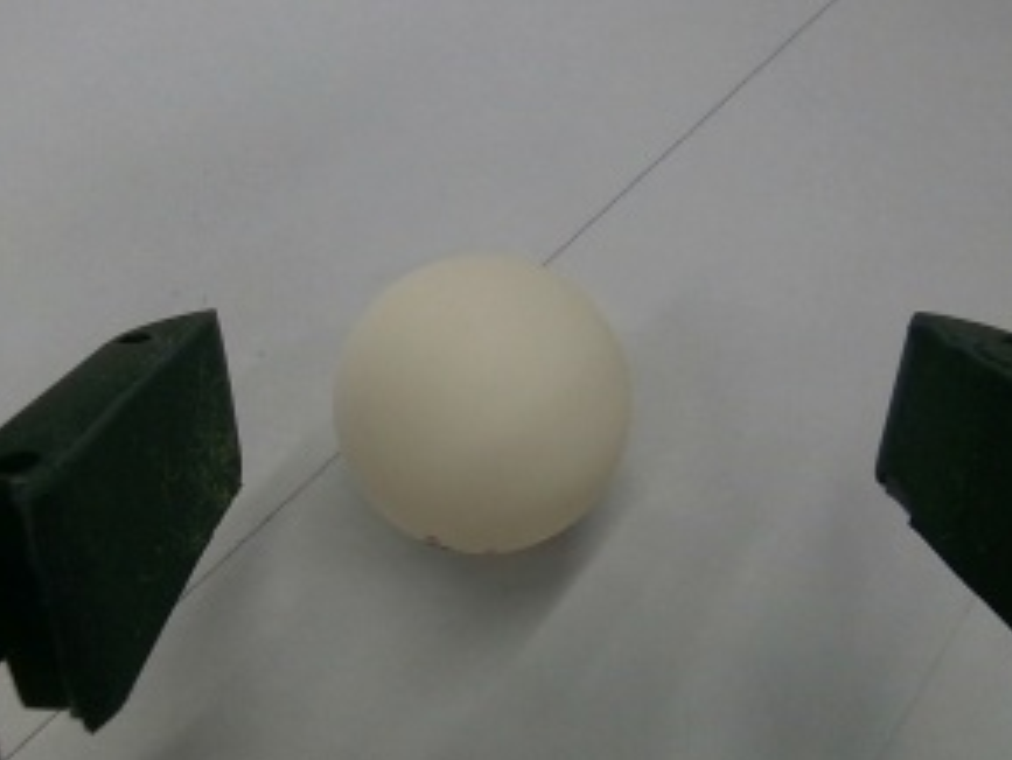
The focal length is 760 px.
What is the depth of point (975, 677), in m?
0.118
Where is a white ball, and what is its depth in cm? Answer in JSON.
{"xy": [481, 404], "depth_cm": 8.5}
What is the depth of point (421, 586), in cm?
11.1
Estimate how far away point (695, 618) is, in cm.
11.5
